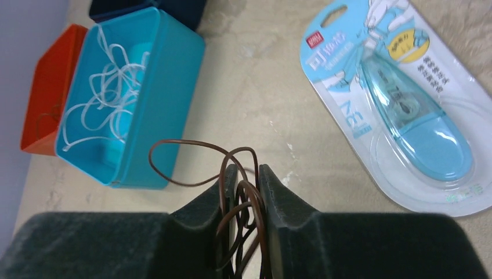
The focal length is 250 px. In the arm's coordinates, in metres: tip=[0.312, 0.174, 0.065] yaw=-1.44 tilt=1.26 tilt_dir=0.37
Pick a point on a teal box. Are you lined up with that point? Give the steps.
Teal box: pixel (156, 133)
Spot straight below the gripper: (291, 179)
Gap right in the image ≈ -0.129 m
Gap up in the image ≈ 0.052 m
Image right, in the arm's axes = (cos(yaw), sin(yaw)) = (cos(-1.44), sin(-1.44)) = (0.130, -0.991)
Image up, in the arm's axes = (-sin(yaw), cos(yaw)) = (0.991, 0.130)
Move = gap right · image right + gap up · image up = -0.129 · (0.130, -0.991) + 0.052 · (0.991, 0.130) = (0.035, 0.135) m
New position = tip + move = (0.312, 0.174) + (0.035, 0.135) = (0.347, 0.309) m
Length of the move = √(0.035² + 0.135²) = 0.139 m
Lined up (within 0.02 m)? 0.139 ≥ 0.02, so no
